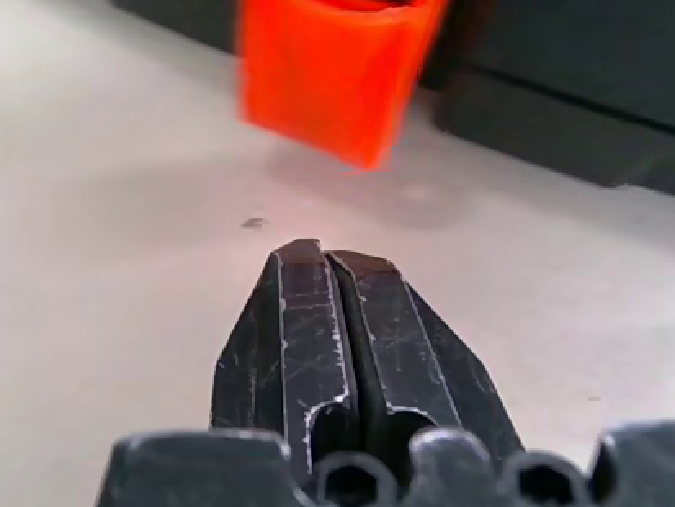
Prompt: What's the camera depth reading for the point at column 293, row 215? Round it. Tell me briefly.
Response: Approximately 13 cm.

Prompt: Of the point at column 281, row 339 and the point at column 558, row 141, which has the smaller depth? Tell me briefly.
Response: The point at column 281, row 339 is closest.

Prompt: Which one is closer up, the point at column 406, row 295 or the point at column 581, row 113? Tell me briefly.
Response: The point at column 406, row 295.

Prompt: Tell me if the point at column 443, row 210 is beyond 7.7 cm from the camera.
Response: yes

Prompt: Estimate how far from the lens the point at column 466, row 157 is. Round it. Tell me briefly.
Response: Somewhere near 14 cm.

